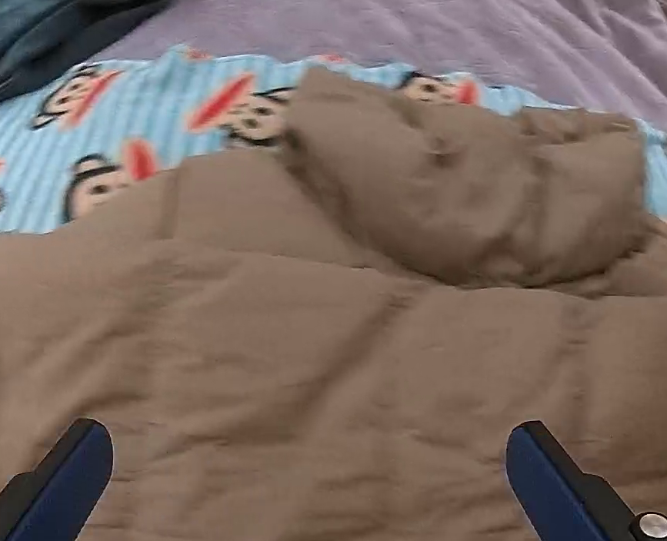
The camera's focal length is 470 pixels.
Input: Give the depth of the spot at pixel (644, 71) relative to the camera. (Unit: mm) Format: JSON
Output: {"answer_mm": 442}
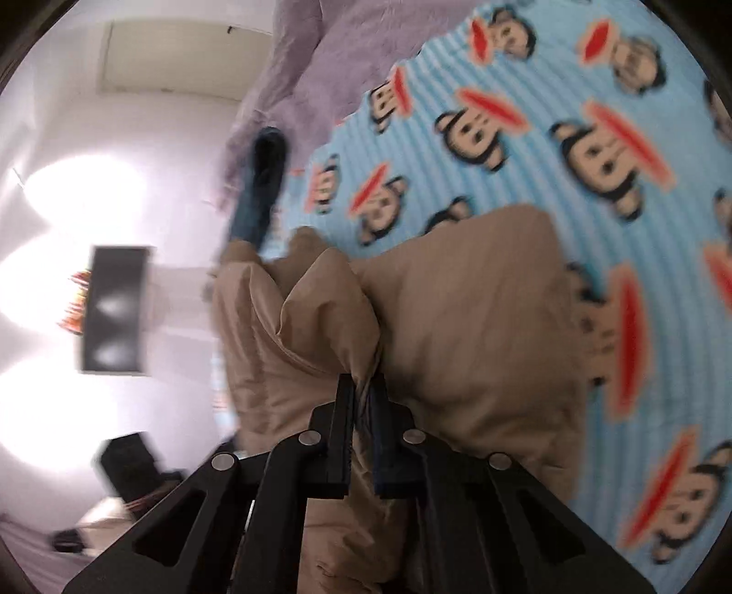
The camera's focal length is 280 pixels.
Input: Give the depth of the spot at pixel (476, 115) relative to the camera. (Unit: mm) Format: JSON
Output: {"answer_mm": 148}
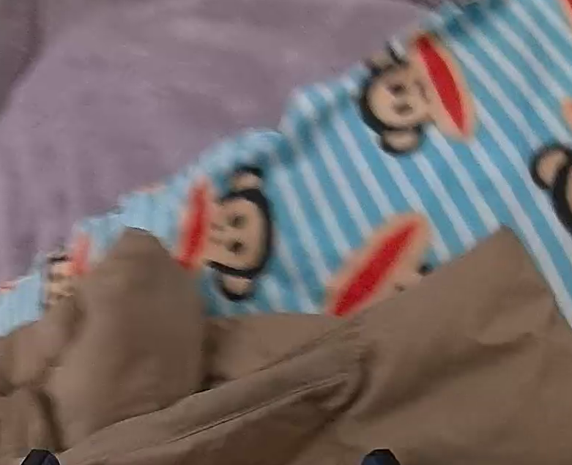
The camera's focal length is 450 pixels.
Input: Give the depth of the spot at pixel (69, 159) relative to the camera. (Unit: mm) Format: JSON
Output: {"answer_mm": 410}
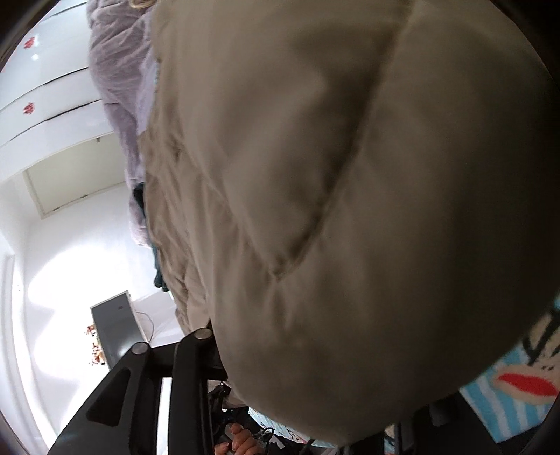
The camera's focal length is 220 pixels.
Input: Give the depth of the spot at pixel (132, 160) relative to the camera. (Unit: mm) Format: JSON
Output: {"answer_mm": 718}
